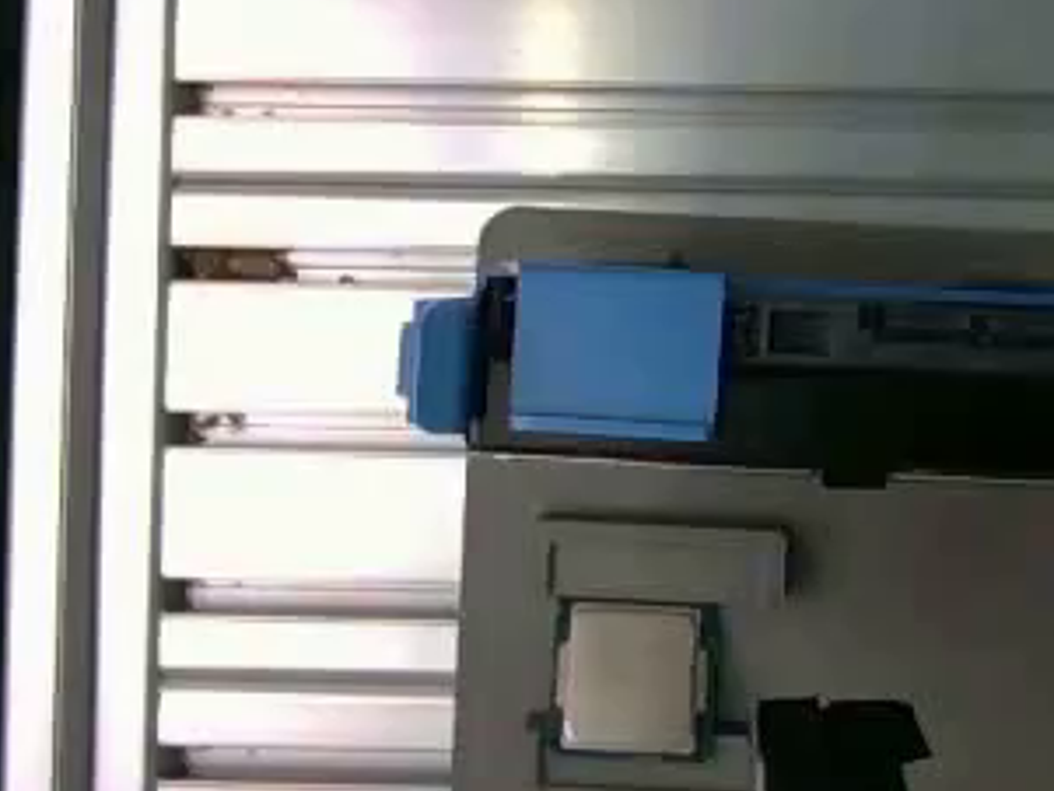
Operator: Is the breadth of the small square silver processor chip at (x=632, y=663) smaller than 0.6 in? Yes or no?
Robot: no
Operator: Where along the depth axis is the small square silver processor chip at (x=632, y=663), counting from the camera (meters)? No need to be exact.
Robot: 0.32
